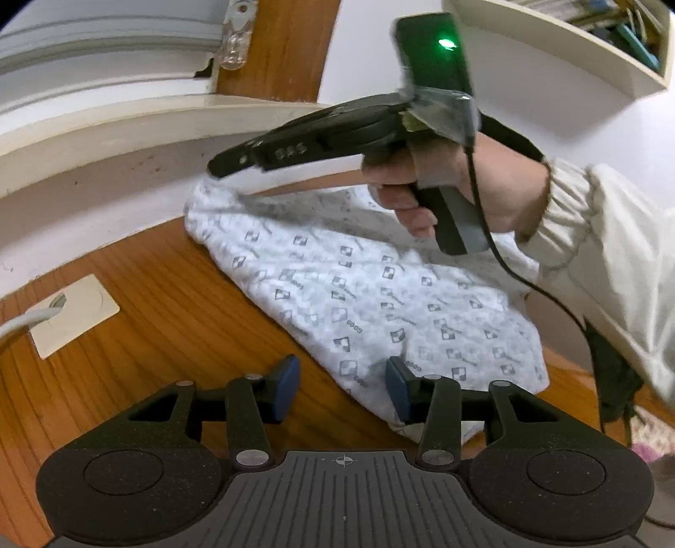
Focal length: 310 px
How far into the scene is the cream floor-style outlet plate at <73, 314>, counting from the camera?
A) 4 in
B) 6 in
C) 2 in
B) 6 in
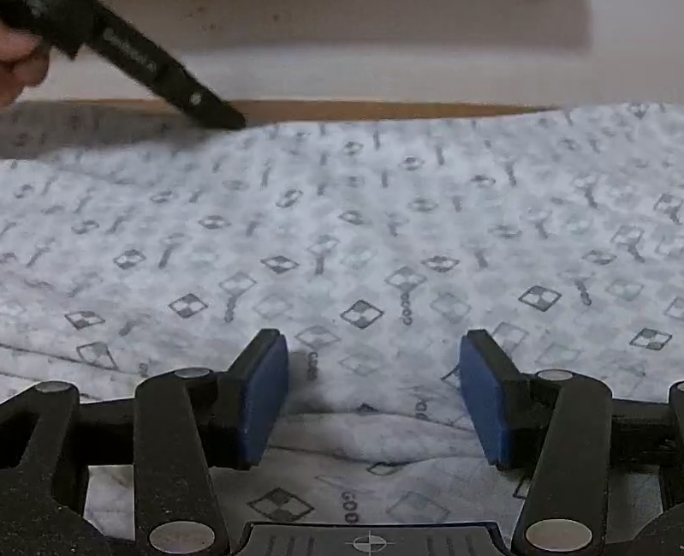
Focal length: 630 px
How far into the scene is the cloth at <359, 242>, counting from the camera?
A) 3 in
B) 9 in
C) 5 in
B) 9 in
